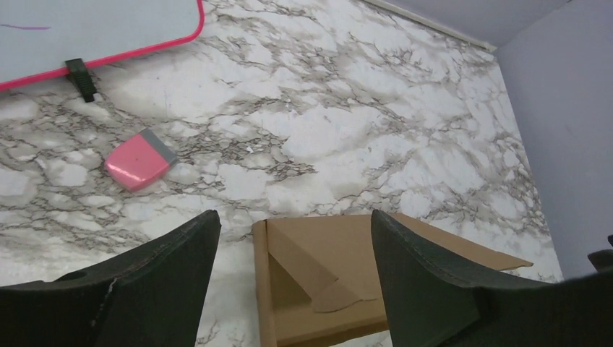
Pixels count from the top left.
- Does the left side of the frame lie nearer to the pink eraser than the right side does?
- yes
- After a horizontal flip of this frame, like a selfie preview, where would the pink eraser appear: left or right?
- right
